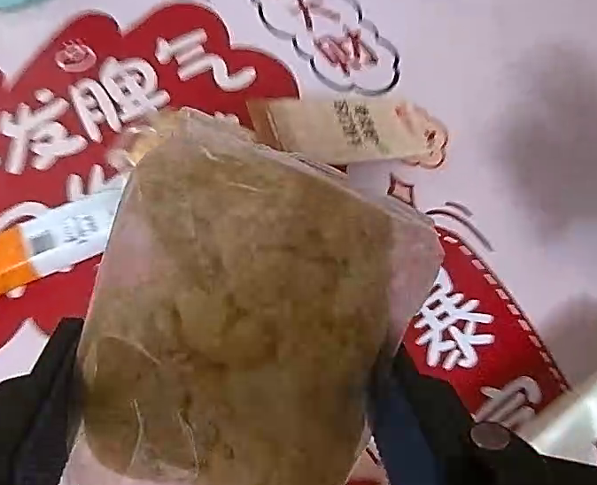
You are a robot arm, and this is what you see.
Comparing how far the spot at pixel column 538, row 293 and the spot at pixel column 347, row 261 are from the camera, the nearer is the spot at pixel column 347, row 261.
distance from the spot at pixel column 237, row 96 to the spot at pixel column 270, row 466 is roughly 0.350 m
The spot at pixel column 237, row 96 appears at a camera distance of 0.406 m.
